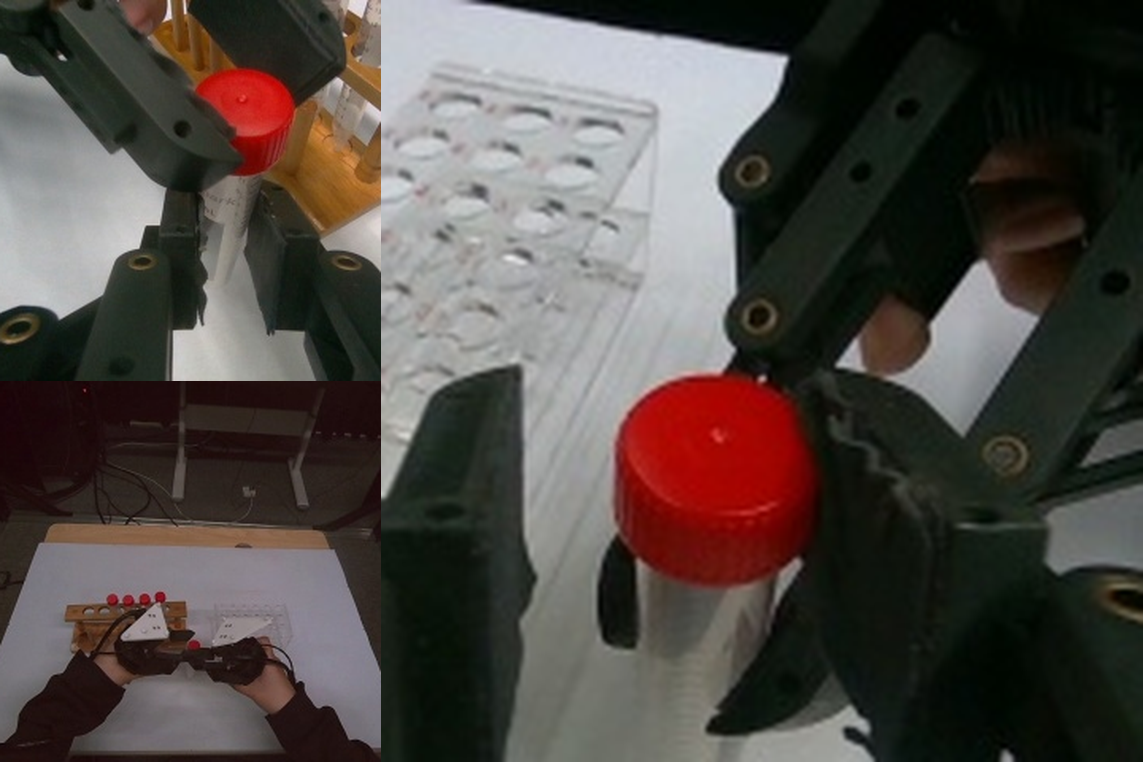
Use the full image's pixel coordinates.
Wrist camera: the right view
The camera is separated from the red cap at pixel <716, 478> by 9.3 centimeters.
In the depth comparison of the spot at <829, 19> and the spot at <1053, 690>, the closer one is the spot at <1053, 690>.
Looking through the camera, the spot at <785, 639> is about 11.6 centimeters away.
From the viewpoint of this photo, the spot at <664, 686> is 11.7 centimeters away.
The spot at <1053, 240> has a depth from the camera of 18.2 centimeters.
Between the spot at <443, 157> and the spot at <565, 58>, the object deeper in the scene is the spot at <565, 58>.
